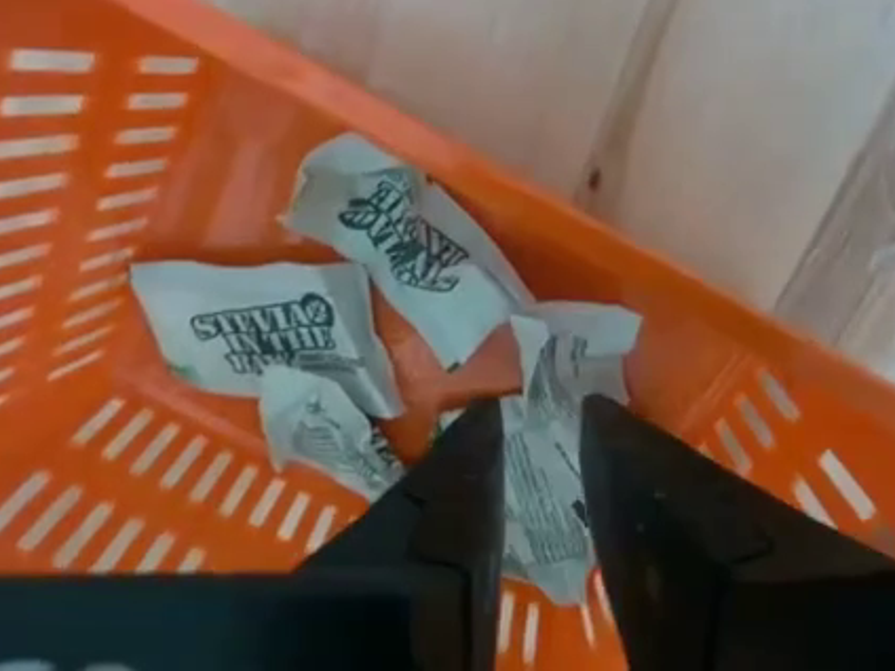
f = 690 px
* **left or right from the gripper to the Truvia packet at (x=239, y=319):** Left
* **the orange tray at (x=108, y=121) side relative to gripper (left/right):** Left
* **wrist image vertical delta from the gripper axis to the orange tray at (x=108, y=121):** 44 mm up
